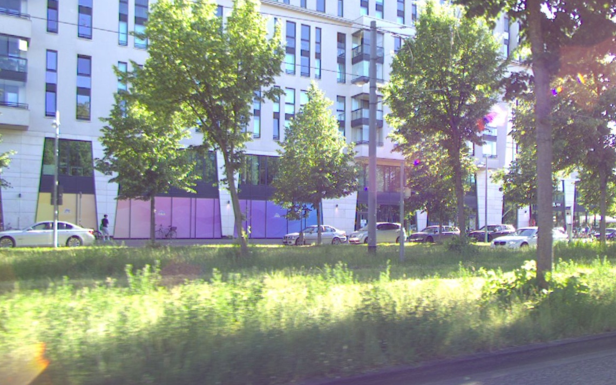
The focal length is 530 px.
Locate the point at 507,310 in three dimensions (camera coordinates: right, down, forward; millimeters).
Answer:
(2737, 1561, 7231)

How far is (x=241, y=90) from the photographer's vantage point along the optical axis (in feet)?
51.2

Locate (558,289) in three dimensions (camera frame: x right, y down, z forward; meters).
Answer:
(3.55, 1.32, 7.48)

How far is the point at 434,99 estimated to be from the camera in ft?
71.5

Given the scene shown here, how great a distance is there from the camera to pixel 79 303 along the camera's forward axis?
6604 millimetres

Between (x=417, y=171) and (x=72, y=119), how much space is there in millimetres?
24620

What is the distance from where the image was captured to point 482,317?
6.07m

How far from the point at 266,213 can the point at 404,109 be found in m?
25.9

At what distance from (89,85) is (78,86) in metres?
0.78

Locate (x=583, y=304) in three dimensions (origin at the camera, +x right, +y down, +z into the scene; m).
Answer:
(3.47, 1.35, 6.64)

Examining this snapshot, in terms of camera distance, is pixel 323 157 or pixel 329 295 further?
pixel 323 157

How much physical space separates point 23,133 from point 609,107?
35783 millimetres

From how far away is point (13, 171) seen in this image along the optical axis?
3613 cm

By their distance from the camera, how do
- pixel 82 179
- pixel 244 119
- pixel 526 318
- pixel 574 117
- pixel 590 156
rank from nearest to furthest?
1. pixel 526 318
2. pixel 244 119
3. pixel 574 117
4. pixel 590 156
5. pixel 82 179

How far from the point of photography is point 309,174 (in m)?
30.4

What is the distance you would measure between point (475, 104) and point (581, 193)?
3138 cm

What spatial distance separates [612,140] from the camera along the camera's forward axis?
93.1ft

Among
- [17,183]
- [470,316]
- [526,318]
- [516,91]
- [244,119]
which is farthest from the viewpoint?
[17,183]

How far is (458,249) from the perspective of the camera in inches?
794

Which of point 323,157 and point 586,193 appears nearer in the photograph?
point 323,157

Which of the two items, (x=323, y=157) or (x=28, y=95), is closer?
(x=323, y=157)

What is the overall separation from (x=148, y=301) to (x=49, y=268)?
7.66 metres

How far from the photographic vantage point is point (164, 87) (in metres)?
15.4
